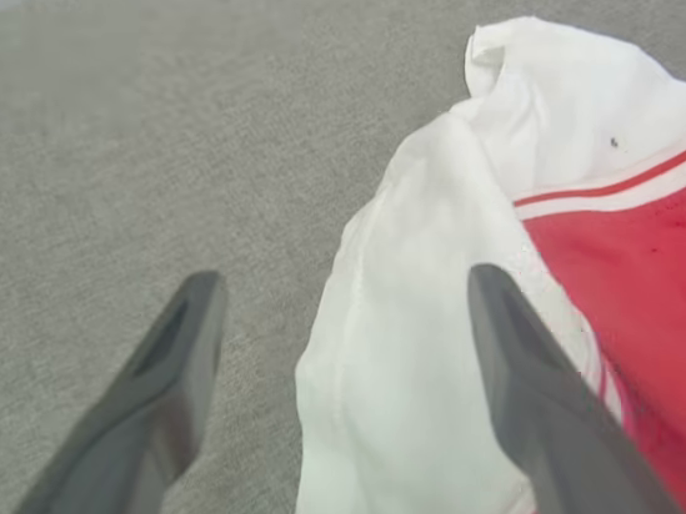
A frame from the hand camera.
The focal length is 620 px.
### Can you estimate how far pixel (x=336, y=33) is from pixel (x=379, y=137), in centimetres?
Somewhere around 7.9 cm.

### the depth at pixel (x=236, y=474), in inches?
Pixel (x=236, y=474) sits about 7.4 in away.

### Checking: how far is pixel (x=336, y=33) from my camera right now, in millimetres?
Somewhere near 306 mm.

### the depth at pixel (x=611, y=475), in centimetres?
Roughly 6.6 cm.

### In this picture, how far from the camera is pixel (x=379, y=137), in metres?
0.261 m, roughly.

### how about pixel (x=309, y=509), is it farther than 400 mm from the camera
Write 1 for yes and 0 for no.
0

